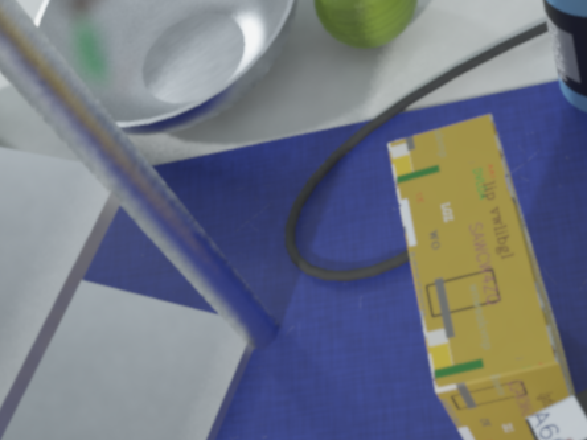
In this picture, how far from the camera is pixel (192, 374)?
~56.3 cm
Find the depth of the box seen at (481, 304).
~33.6 cm
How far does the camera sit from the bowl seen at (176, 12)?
~72.1 cm
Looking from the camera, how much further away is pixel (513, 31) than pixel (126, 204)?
~17.9 cm
